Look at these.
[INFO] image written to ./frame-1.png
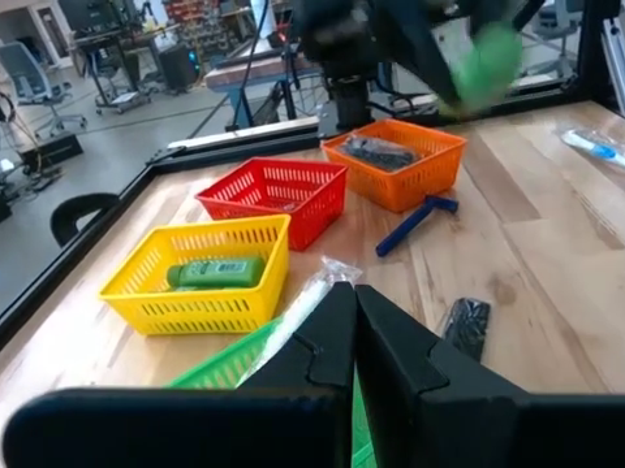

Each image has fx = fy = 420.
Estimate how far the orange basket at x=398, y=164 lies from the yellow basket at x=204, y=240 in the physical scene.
roughly 236 millimeters
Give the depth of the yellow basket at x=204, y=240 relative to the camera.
roughly 436 millimeters
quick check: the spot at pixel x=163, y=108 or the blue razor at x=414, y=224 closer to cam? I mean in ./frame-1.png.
the blue razor at x=414, y=224
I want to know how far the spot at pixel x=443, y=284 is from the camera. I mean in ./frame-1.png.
roughly 363 millimeters
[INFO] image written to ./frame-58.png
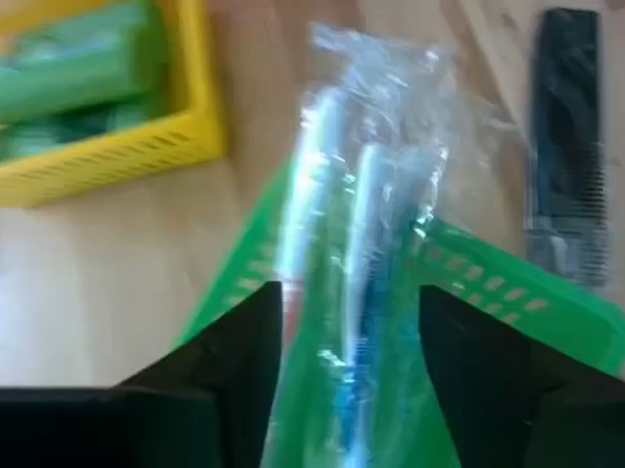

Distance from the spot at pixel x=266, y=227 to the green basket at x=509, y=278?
roughly 78 millimeters
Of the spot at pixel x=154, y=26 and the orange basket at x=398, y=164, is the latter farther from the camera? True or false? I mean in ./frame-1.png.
false
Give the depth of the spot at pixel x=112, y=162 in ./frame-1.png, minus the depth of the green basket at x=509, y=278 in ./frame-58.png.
3622 millimeters
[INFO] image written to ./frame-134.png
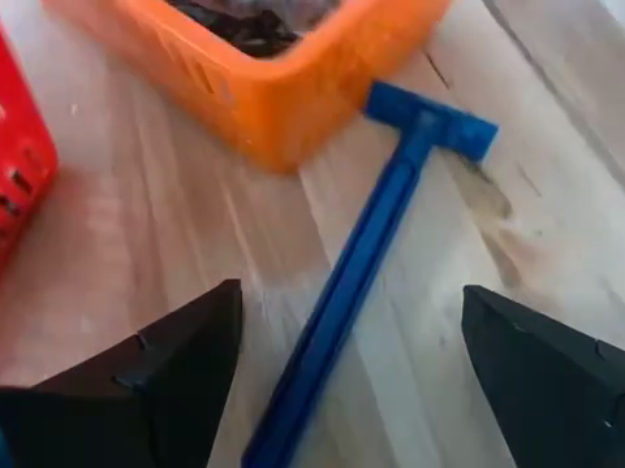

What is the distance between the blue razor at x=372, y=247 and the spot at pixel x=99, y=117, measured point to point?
roughly 91 millimeters
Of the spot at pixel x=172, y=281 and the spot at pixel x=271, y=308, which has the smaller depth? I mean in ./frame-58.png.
the spot at pixel x=271, y=308
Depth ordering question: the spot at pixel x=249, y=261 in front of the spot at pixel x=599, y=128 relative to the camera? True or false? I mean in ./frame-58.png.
true
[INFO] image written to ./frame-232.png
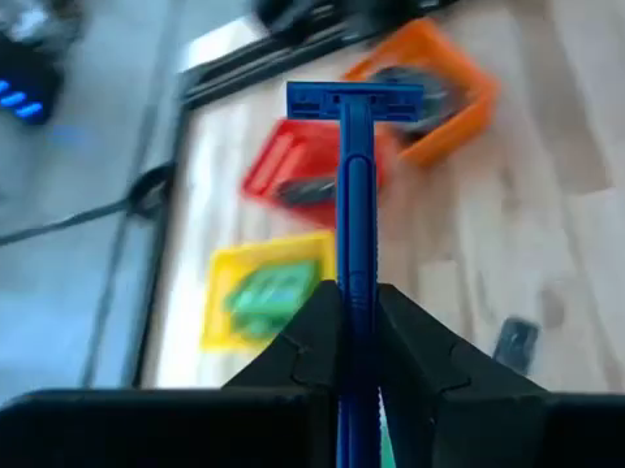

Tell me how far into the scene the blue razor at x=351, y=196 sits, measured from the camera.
roughly 99 millimeters
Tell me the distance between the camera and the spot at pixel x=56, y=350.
roughly 1943 millimeters
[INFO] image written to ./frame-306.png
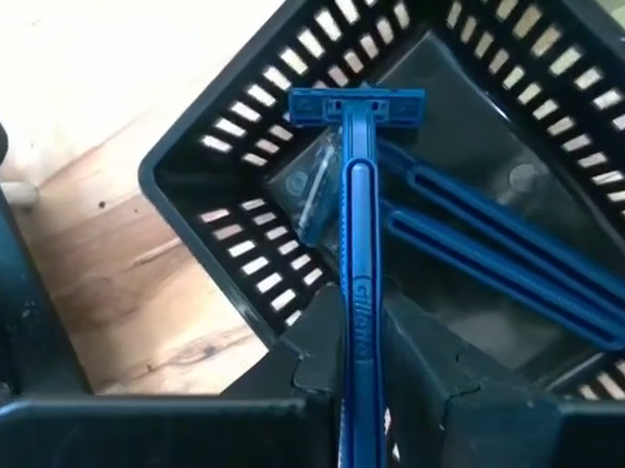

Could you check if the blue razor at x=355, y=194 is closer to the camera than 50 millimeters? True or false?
false
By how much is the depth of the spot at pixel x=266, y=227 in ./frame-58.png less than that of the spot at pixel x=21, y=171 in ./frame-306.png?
51 millimeters
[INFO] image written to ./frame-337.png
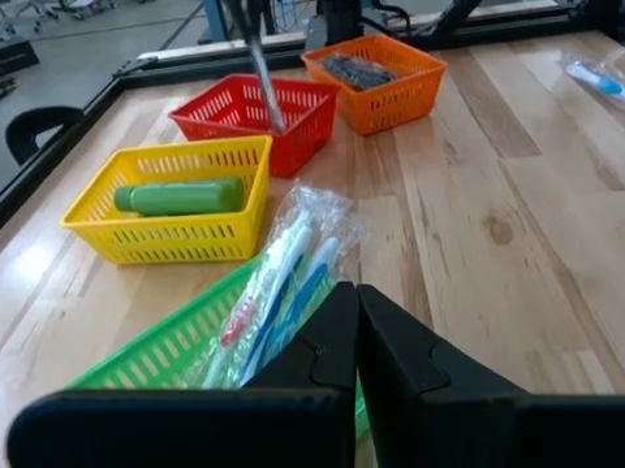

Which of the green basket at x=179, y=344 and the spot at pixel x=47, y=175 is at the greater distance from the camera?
the spot at pixel x=47, y=175
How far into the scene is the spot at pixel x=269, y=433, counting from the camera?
roughly 35 millimeters
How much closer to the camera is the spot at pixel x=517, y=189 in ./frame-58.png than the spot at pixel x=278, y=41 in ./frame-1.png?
1669 millimeters
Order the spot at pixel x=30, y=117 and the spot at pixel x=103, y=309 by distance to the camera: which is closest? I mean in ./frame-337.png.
the spot at pixel x=103, y=309
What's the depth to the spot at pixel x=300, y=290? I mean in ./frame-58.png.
roughly 137 millimeters
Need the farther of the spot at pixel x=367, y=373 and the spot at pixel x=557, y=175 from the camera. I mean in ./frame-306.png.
the spot at pixel x=557, y=175
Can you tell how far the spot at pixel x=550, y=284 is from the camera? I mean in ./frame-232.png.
roughly 359 millimeters
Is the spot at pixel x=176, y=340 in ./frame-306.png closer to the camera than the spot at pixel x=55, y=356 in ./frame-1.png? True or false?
true
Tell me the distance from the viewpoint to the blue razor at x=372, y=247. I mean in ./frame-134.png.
roughly 107 millimeters
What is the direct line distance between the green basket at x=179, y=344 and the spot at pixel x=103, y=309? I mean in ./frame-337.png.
roughly 120 millimeters
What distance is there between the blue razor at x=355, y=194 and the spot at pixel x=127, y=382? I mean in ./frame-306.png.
roughly 156 millimeters
